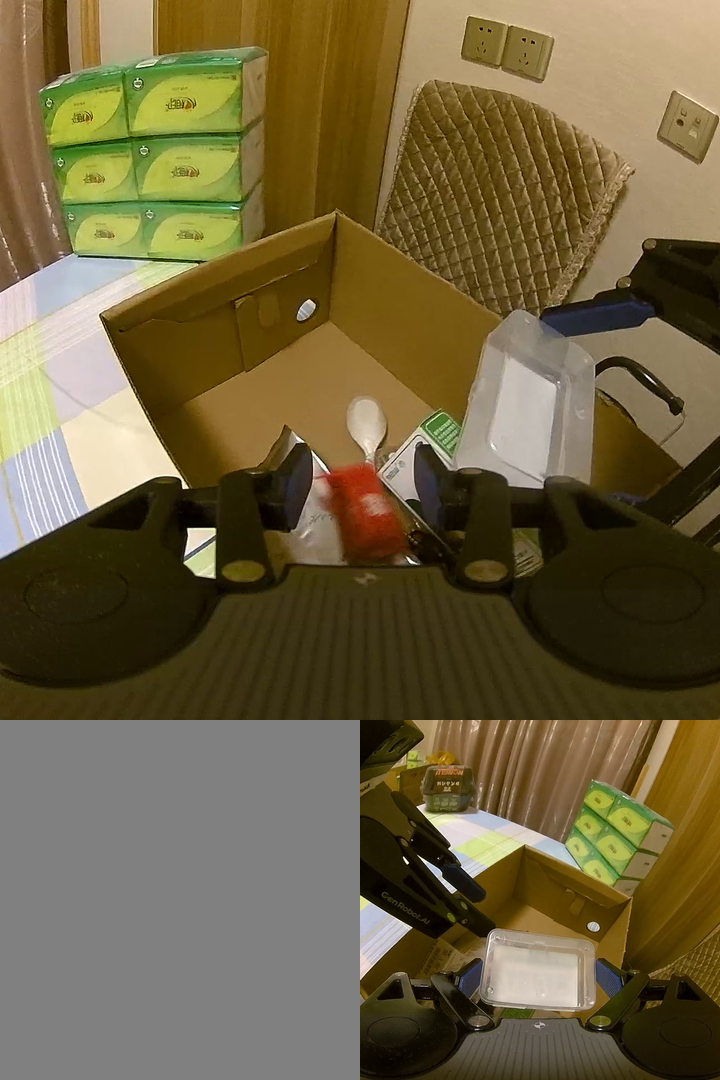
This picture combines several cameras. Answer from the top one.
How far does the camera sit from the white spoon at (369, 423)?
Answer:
Estimated at 32.5 cm.
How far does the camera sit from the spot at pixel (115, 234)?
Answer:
Estimated at 42.3 cm.
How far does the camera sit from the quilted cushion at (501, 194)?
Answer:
Estimated at 61.2 cm.
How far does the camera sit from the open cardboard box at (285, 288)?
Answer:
Estimated at 33.5 cm.
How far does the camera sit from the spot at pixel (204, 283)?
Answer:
Estimated at 26.9 cm.
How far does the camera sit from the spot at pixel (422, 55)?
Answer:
Estimated at 61.9 cm.
